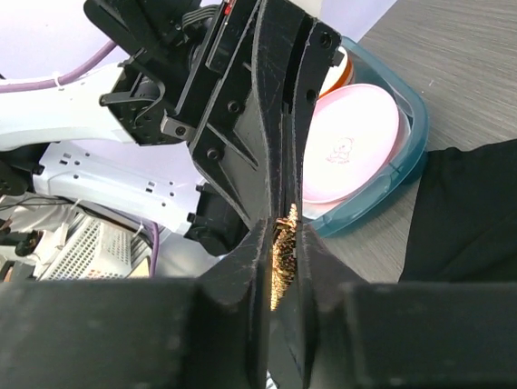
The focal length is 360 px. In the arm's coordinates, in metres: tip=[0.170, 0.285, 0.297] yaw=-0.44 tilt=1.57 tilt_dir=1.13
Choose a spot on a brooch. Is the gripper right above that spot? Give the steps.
Brooch: pixel (283, 246)
Where the gripper would land: (285, 230)
Offset right in the image ≈ -0.002 m
Offset up in the image ≈ -0.007 m
Image right, in the arm's axes = (cos(yaw), sin(yaw)) = (cos(-0.44), sin(-0.44)) = (0.905, -0.426)
Image up, in the arm's axes = (-sin(yaw), cos(yaw)) = (0.426, 0.905)
Move = offset right × image right + offset up × image up = -0.002 × (0.905, -0.426) + (-0.007) × (0.426, 0.905) = (-0.005, -0.005) m
New position = tip + move = (0.170, 0.285) + (-0.005, -0.005) = (0.165, 0.280) m
Length of the move = √((-0.005)² + (-0.005)²) = 0.007 m
Lined up (within 0.02 m)? 0.007 < 0.02, so yes
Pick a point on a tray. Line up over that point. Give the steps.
Tray: pixel (413, 143)
Where the gripper would land: (285, 230)
Offset right in the image ≈ 0.017 m
Offset up in the image ≈ 0.210 m
Image right, in the arm's axes = (cos(yaw), sin(yaw)) = (cos(-0.44), sin(-0.44)) = (0.905, -0.426)
Image up, in the arm's axes = (-sin(yaw), cos(yaw)) = (0.426, 0.905)
Move = offset right × image right + offset up × image up = 0.017 × (0.905, -0.426) + 0.210 × (0.426, 0.905) = (0.105, 0.183) m
New position = tip + move = (0.170, 0.285) + (0.105, 0.183) = (0.275, 0.468) m
Length of the move = √(0.105² + 0.183²) = 0.211 m
Lined up to begin with (within 0.02 m)? 0.211 ≥ 0.02, so no
